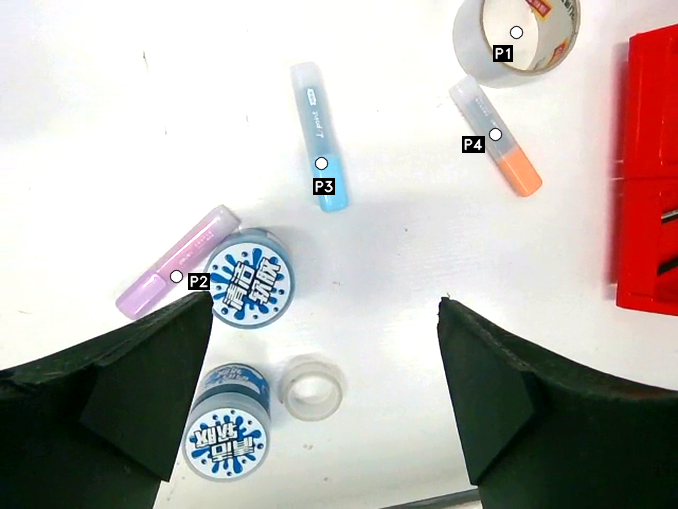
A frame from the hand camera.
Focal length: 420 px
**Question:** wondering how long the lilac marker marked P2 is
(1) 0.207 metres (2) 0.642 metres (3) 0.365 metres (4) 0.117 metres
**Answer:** 4

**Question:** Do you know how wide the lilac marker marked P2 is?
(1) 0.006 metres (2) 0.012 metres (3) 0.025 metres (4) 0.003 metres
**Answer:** 3

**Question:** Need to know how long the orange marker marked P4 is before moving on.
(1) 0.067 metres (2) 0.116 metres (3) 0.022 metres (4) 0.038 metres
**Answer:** 2

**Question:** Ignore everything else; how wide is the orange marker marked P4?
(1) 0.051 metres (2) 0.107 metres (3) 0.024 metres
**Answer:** 3

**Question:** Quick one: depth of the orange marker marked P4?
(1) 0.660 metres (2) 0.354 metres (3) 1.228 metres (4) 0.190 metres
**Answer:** 2

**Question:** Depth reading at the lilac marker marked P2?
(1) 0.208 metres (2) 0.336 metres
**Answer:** 2

